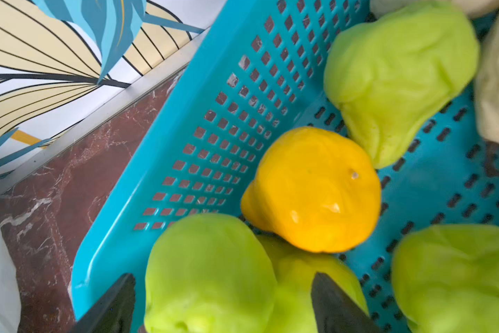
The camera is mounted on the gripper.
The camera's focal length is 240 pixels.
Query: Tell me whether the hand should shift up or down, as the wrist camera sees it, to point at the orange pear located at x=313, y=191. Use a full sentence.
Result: To point right at the orange pear located at x=313, y=191, the image-frame shift for the gripper is up.
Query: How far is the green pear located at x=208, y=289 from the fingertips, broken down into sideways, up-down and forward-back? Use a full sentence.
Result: In the tool frame, the green pear located at x=208, y=289 is offset from the fingertips by 7 mm to the left, 5 mm down and 2 mm forward.
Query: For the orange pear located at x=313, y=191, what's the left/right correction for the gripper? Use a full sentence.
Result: In the left-right direction, the orange pear located at x=313, y=191 is displaced from the claw by 47 mm to the right.
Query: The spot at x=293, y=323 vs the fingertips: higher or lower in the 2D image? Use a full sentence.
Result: The spot at x=293, y=323 is lower in the 2D image.
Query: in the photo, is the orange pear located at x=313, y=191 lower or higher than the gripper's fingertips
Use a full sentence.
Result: In the photo, the orange pear located at x=313, y=191 appears higher than the gripper's fingertips.
